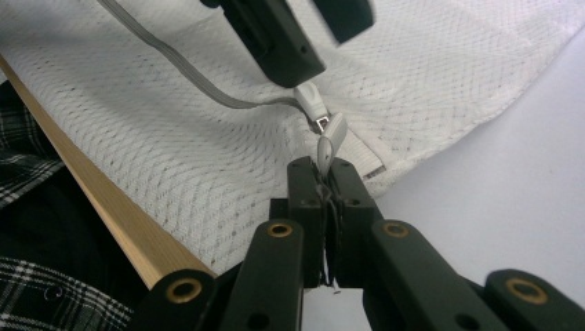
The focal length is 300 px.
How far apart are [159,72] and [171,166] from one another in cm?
9.0

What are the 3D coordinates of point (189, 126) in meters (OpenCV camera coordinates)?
(-0.064, -0.025, 0.189)

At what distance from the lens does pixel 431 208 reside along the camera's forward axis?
6.79 inches

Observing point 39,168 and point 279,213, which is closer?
point 279,213

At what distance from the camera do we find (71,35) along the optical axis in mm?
235

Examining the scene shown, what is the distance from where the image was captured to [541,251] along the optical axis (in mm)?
161

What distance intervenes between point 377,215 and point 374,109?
135 mm

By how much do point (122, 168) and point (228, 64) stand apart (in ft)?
0.34

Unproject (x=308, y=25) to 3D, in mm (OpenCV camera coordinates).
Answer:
(14, -118, 252)

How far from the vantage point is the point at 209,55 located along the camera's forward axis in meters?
0.22

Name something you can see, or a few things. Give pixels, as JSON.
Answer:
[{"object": "slider", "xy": [309, 101]}]

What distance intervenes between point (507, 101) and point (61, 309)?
0.34 meters

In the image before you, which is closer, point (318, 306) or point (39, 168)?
point (318, 306)

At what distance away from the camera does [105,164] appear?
0.17 m

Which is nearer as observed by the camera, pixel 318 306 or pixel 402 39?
pixel 318 306

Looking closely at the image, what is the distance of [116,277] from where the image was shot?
0.734 feet

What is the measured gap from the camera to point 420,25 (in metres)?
0.26

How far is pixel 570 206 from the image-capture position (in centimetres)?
17.3
